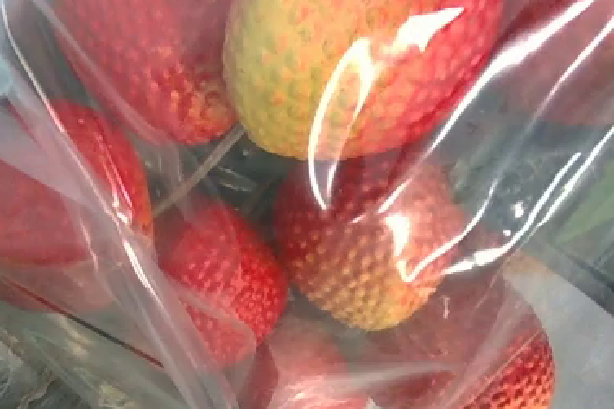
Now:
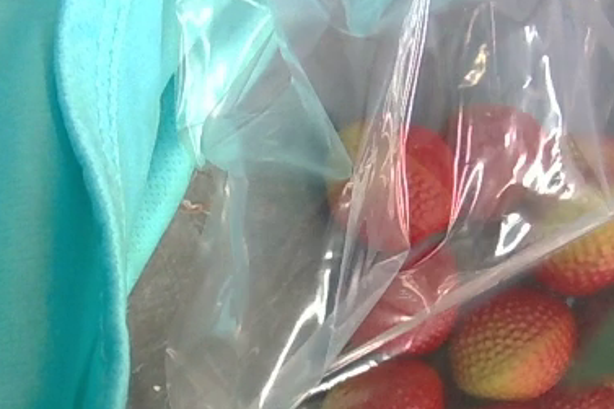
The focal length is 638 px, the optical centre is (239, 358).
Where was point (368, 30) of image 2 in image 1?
out of view
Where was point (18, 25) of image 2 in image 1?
out of view
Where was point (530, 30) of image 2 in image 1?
out of view
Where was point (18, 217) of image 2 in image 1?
out of view
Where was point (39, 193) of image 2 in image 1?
out of view
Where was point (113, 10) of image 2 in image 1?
out of view
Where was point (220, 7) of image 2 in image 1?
out of view
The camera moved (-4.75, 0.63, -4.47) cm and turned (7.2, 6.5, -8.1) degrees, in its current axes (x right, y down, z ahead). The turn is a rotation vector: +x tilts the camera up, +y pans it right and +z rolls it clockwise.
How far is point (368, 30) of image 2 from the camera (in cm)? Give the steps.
In image 1: out of view, so can't triangulate
Depth ≈ 18.5 cm
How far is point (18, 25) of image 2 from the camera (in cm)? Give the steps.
In image 1: out of view, so can't triangulate
Depth ≈ 11.5 cm
